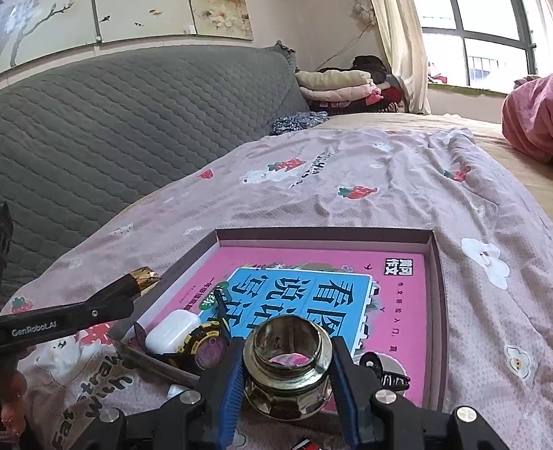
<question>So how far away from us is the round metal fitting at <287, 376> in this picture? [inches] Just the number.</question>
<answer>3.7</answer>
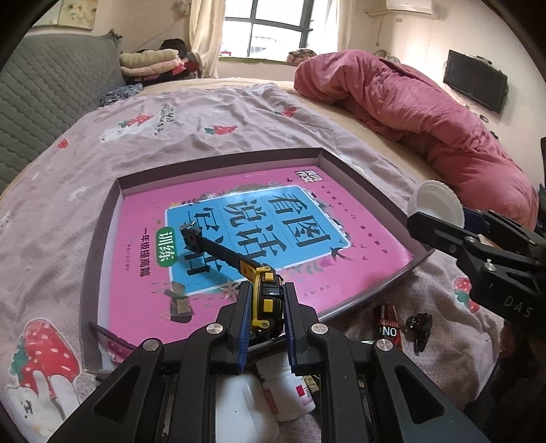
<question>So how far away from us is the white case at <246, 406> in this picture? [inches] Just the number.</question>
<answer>3.7</answer>
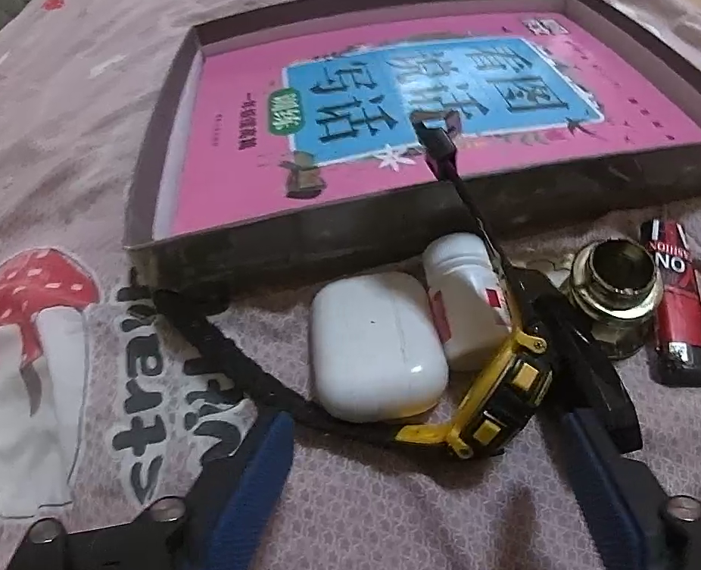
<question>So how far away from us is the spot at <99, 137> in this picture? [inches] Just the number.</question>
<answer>10.2</answer>
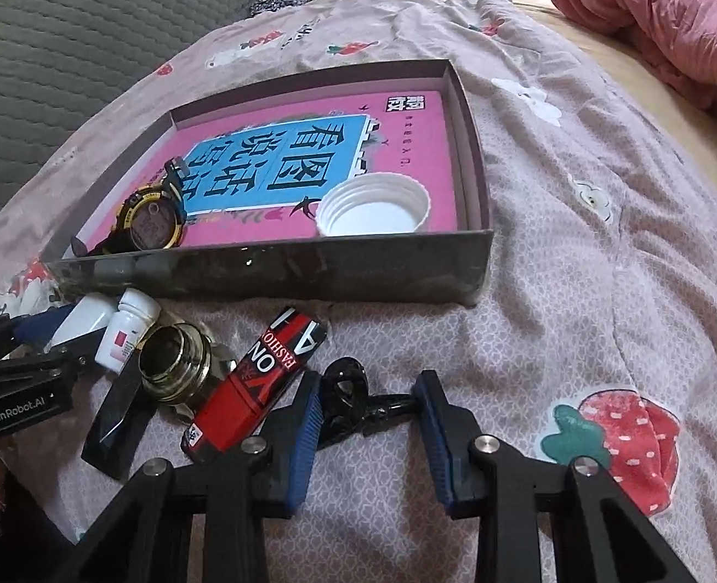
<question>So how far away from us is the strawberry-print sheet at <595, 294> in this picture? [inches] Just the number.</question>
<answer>4.7</answer>
